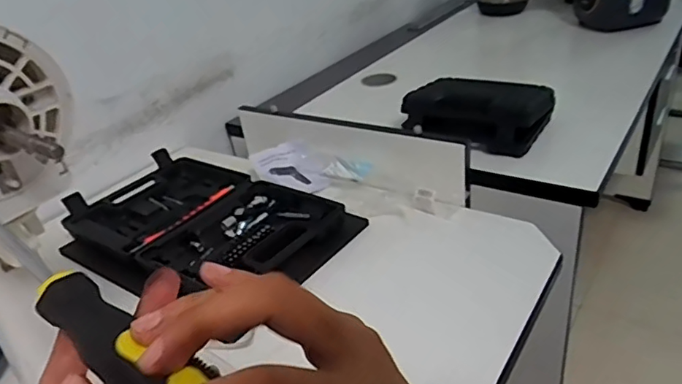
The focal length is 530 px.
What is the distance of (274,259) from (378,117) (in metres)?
0.606

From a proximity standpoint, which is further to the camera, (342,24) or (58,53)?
(342,24)

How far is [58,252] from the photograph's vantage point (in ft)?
2.404

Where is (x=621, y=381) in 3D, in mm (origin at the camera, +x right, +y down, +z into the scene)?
(808, 547, 1483)

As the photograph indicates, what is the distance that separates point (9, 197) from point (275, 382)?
0.761 feet

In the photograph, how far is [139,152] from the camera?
932mm

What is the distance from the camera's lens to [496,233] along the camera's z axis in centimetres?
64.9

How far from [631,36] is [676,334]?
79.1cm

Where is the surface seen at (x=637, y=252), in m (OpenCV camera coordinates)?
(0.937, 0.193, 1.637)

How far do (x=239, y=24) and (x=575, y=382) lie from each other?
1.348 m

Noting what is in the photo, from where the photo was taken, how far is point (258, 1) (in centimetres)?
108.1

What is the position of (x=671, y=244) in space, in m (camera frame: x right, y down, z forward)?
(1.075, 0.172, 1.677)

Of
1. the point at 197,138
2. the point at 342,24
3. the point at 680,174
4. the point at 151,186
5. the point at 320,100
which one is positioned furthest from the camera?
the point at 680,174

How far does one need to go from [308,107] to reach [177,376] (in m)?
1.036

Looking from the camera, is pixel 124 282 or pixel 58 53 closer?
pixel 124 282

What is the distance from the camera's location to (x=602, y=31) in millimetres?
1250

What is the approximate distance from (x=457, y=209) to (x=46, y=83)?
1.655 feet

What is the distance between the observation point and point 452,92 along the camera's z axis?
0.841 m

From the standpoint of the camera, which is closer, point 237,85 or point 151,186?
point 151,186

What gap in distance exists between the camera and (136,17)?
0.887 meters

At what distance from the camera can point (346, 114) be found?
1174 millimetres

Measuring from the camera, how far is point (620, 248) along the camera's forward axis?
1640 mm

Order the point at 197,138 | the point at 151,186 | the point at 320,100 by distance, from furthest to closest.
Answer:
1. the point at 320,100
2. the point at 197,138
3. the point at 151,186
